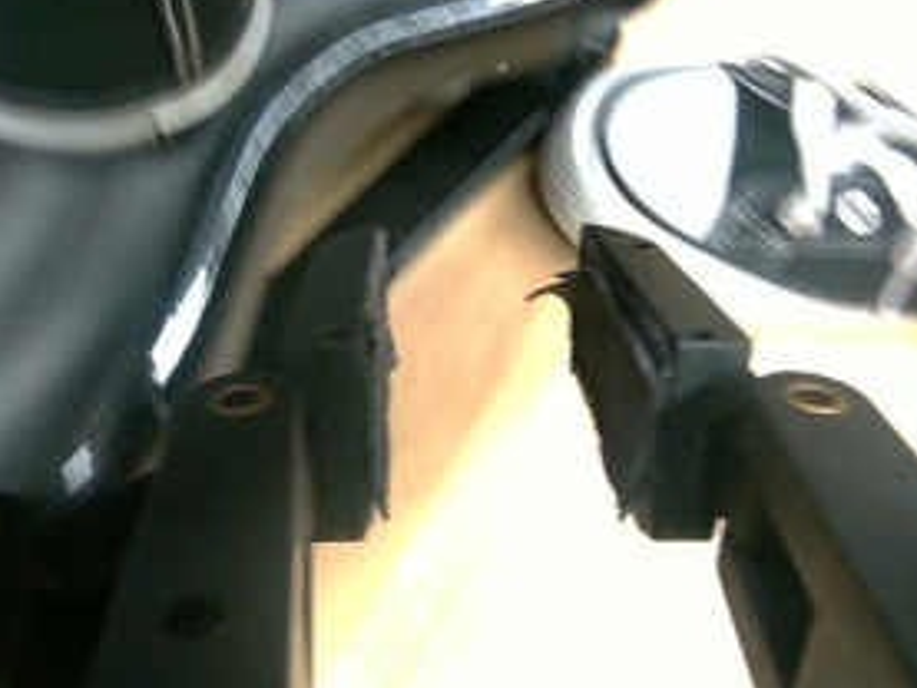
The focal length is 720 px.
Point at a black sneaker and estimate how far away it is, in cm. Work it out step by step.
Position in the image: (895, 210)
Opposite edges: (834, 298), (842, 80)
Apparent size = sqrt((842 - 834)**2 + (298 - 80)**2) = 218 px
Physical size ~ 6.8 cm
Distance from the camera = focal length * physical size / apparent size = 720 * 6.8 / 218 = 22.5 cm
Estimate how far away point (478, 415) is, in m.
0.240
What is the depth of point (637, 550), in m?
0.228
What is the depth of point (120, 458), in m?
0.119
